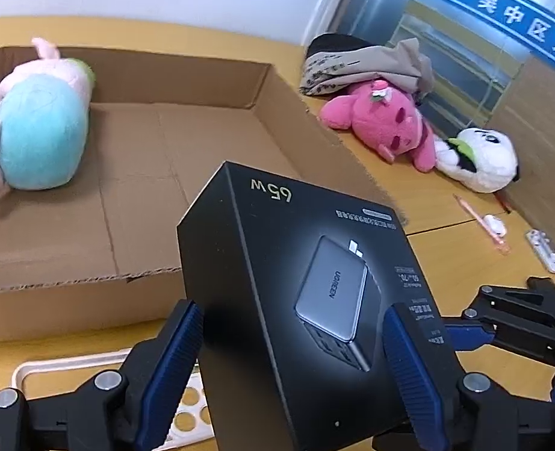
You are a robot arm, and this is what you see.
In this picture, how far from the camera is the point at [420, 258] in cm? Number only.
45.2

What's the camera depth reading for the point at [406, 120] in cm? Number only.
58.3

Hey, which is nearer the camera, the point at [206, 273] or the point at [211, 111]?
point at [206, 273]

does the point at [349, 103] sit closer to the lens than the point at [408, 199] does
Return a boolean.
false

